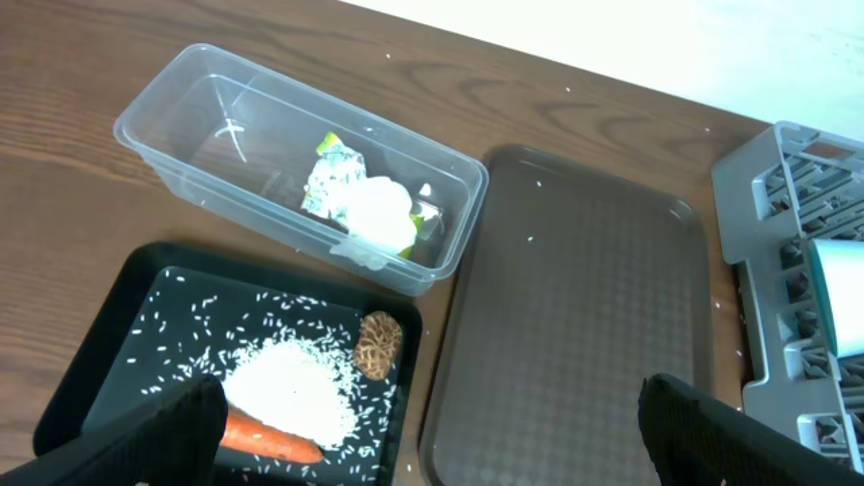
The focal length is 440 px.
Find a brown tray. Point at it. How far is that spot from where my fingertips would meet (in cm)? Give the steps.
Where the fingertips would meet: pixel (430, 399), depth: about 9.5 cm
Brown tray: pixel (581, 315), depth: about 49.0 cm
Ahead = object depth - fingertip depth = 49.0 - 9.5 = 39.5 cm
Right of the fingertips: about 16.4 cm
Down from the fingertips: about 4.6 cm
Straight-line distance = sqrt(ahead^2 + right^2 + down^2) = sqrt(39.5^2 + 16.4^2 + 4.6^2) = 43.0 cm
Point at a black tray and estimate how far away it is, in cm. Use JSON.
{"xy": [157, 258], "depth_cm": 41.1}
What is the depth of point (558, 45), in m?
0.629
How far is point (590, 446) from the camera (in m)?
0.434
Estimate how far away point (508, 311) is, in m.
0.475
